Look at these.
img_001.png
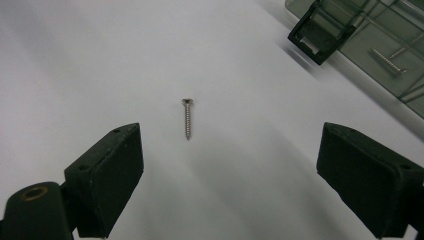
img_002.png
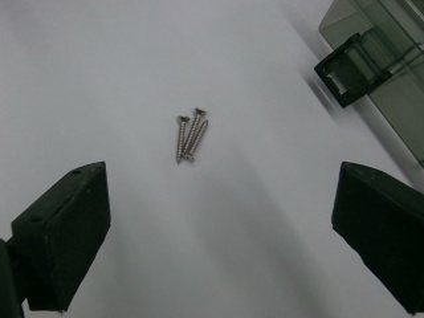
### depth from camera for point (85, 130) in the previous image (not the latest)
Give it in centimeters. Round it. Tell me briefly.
About 14 cm.

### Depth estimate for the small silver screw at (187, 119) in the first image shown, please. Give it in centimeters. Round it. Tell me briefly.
13 cm, roughly.

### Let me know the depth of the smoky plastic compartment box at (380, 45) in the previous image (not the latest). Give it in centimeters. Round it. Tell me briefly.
11 cm or so.

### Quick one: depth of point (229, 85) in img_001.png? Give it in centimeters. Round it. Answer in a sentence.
The camera is 14 cm from point (229, 85) in img_001.png.

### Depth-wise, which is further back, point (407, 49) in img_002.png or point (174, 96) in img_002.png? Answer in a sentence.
Point (174, 96) in img_002.png sits farther back.

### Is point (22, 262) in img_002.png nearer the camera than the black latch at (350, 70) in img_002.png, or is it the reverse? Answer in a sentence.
Point (22, 262) in img_002.png is the nearer one.

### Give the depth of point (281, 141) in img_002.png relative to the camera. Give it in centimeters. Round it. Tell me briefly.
Roughly 16 cm.

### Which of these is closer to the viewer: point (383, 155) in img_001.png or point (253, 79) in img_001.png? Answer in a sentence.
That's point (383, 155) in img_001.png.

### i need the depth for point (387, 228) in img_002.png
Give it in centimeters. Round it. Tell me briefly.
Somewhere near 8 cm.

